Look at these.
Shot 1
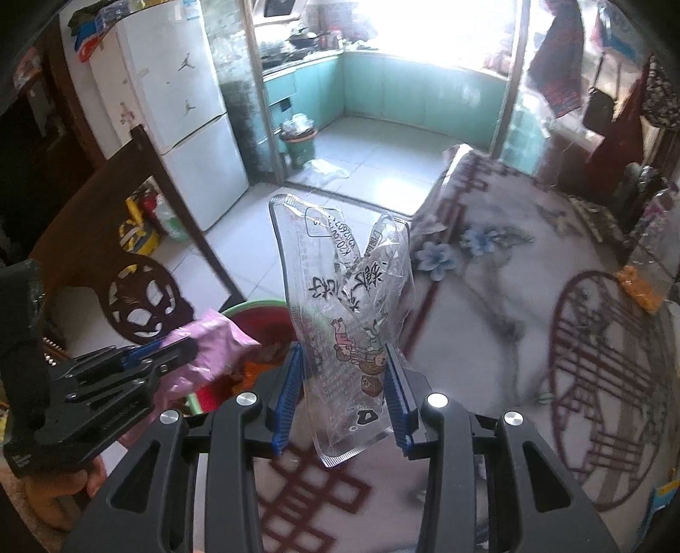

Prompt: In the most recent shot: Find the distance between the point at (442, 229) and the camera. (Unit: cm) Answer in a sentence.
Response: The distance from the camera to the point at (442, 229) is 36.6 centimetres.

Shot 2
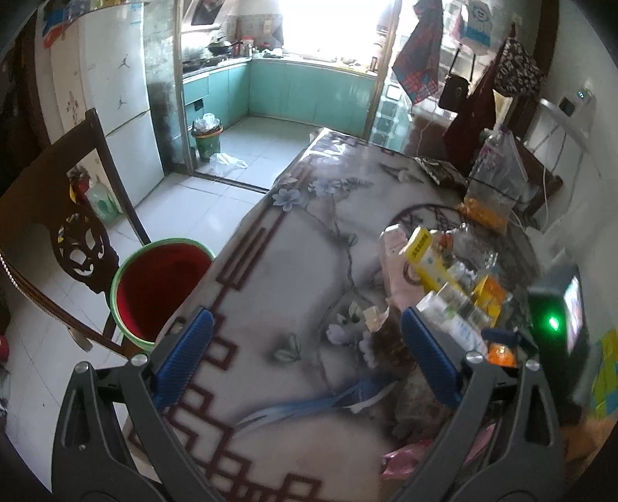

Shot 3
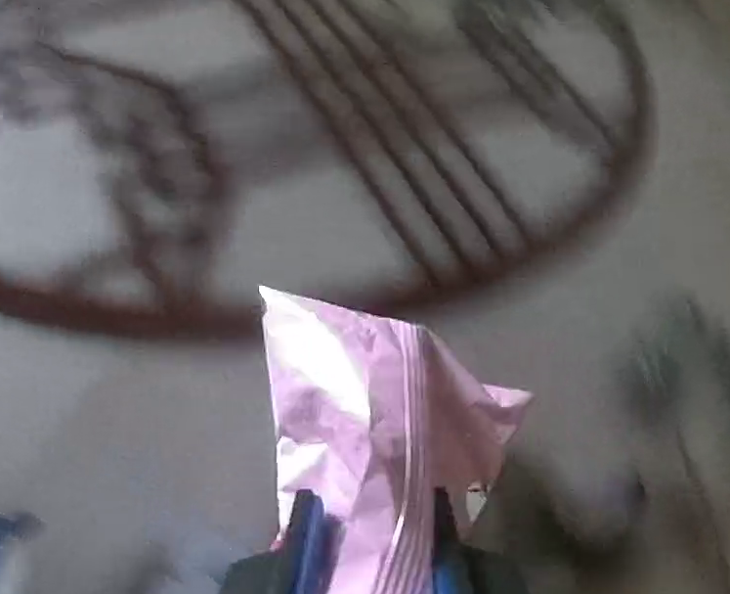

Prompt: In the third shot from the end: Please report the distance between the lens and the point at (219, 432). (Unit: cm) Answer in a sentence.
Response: The camera sees the point at (219, 432) at a depth of 6.1 centimetres.

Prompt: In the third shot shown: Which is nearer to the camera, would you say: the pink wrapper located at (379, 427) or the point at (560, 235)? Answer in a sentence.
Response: Of the pink wrapper located at (379, 427) and the point at (560, 235), the camera is closer to the pink wrapper located at (379, 427).

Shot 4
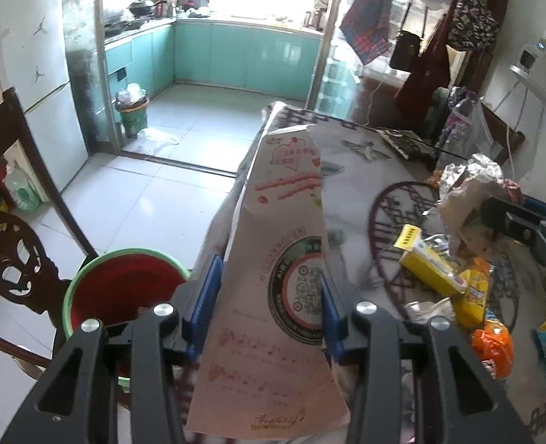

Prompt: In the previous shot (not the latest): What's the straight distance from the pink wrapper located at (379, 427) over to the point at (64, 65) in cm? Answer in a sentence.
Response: The vector from the pink wrapper located at (379, 427) to the point at (64, 65) has a length of 18.8 centimetres.

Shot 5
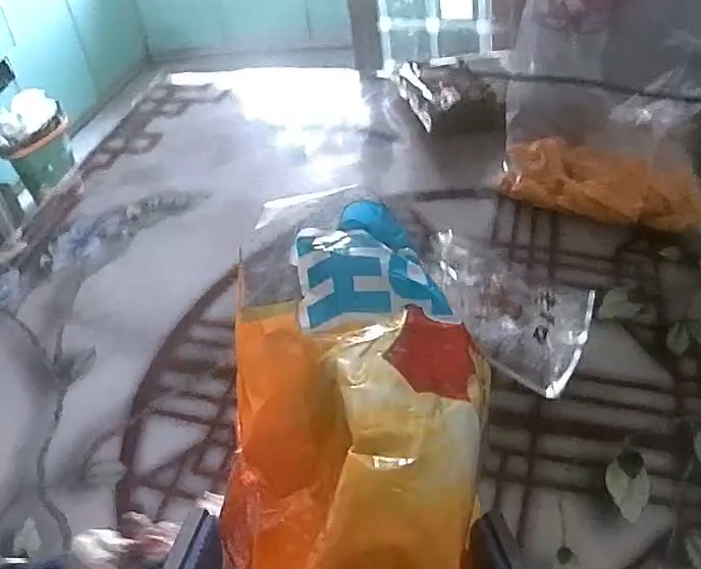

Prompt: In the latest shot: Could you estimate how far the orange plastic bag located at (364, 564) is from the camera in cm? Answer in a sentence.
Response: From where the picture was taken, the orange plastic bag located at (364, 564) is about 8.7 centimetres away.

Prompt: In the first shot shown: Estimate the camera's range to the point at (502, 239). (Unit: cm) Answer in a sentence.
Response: Looking through the camera, the point at (502, 239) is about 35.3 centimetres away.

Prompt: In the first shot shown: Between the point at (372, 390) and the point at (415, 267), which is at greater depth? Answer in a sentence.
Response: Seen from the camera, of the point at (372, 390) and the point at (415, 267) the further one is the point at (415, 267).

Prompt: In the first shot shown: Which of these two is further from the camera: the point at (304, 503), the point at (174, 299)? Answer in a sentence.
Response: Out of the point at (304, 503) and the point at (174, 299), the one further from the camera is the point at (174, 299).

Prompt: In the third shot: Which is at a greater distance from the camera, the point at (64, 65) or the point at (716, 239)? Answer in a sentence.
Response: As for the point at (64, 65) and the point at (716, 239), the farther away is the point at (716, 239).

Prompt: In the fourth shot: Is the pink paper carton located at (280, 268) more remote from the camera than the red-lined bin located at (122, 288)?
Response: No.

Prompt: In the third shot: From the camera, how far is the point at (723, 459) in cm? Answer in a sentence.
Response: From the lens, the point at (723, 459) is about 17.8 centimetres away.

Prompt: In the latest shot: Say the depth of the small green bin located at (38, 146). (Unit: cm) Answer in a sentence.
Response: Looking through the camera, the small green bin located at (38, 146) is about 183.4 centimetres away.

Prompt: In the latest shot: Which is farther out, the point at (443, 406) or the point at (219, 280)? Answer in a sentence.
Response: Between the point at (443, 406) and the point at (219, 280), the greater distance from the camera belongs to the point at (219, 280).

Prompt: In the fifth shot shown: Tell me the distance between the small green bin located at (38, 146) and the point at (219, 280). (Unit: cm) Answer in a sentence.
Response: The 3D distance between the small green bin located at (38, 146) and the point at (219, 280) comes to 172.8 centimetres.

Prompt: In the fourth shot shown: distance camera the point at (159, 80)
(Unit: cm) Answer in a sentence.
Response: The distance from the camera to the point at (159, 80) is 209.2 centimetres.

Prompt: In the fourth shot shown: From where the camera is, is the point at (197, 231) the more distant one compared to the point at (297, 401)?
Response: Yes.

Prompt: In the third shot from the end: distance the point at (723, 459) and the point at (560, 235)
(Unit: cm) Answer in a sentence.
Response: The 3D distance between the point at (723, 459) and the point at (560, 235) comes to 10.0 centimetres.

